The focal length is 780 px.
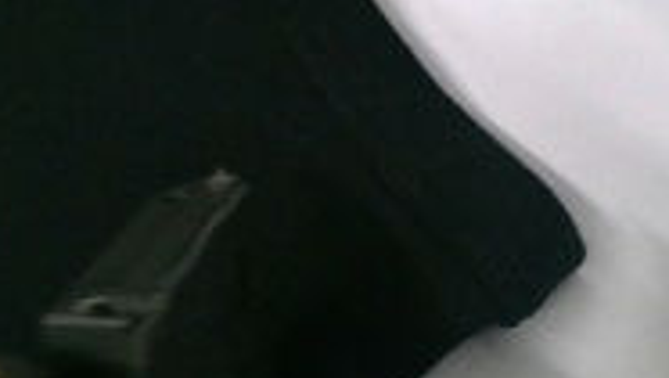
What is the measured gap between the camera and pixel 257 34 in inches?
5.35

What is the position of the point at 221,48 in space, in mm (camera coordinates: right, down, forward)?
(-19, -24, 137)

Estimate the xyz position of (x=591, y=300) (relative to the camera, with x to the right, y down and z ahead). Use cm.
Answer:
(3.7, 1.6, 11.0)

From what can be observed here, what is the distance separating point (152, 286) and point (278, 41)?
70mm

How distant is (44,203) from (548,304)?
8.3 cm

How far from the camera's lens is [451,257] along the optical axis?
4.53 inches

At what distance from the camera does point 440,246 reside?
0.116 m

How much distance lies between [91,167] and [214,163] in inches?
0.84

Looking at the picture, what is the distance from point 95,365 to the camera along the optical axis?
0.068 m

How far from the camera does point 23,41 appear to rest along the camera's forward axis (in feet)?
0.479

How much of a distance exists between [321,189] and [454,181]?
21 millimetres

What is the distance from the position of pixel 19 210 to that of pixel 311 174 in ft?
0.163

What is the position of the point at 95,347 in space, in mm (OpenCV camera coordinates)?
(-20, 13, 68)

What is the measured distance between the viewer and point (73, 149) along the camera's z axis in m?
0.136

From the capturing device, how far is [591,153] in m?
0.118

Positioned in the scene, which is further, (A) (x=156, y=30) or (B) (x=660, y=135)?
(A) (x=156, y=30)

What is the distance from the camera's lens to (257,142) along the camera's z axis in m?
0.129

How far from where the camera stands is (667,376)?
104mm

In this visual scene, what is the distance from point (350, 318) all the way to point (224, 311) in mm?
30
